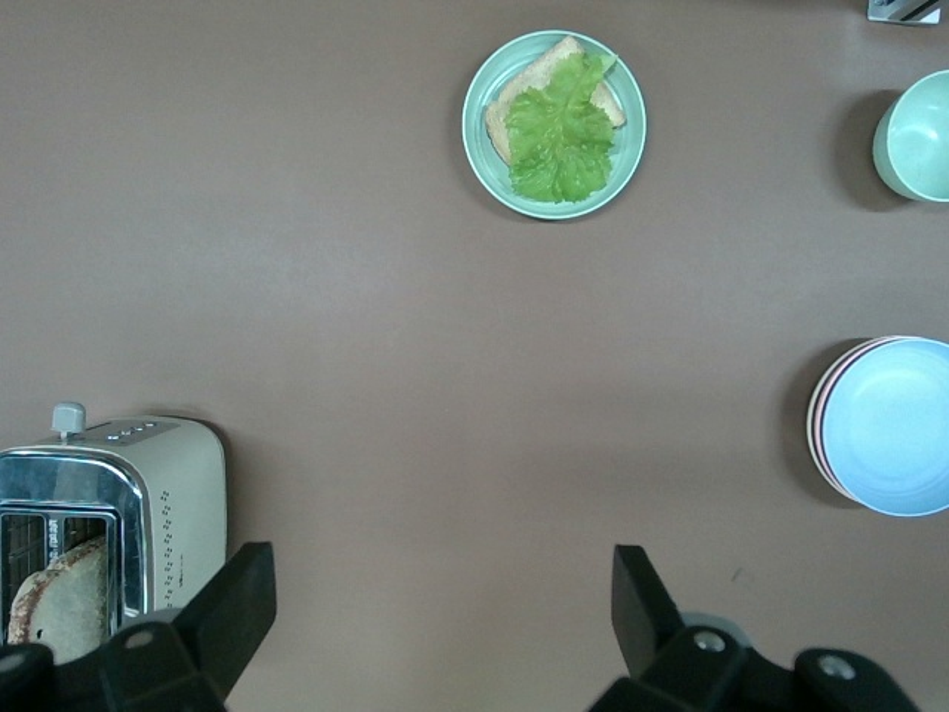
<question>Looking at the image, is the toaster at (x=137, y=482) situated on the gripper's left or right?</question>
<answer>left</answer>
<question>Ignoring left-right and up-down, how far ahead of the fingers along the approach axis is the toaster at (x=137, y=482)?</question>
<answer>31.3 centimetres</answer>
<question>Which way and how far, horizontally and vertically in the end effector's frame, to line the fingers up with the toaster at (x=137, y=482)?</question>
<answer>left by 28.0 centimetres; down by 6.7 centimetres</answer>
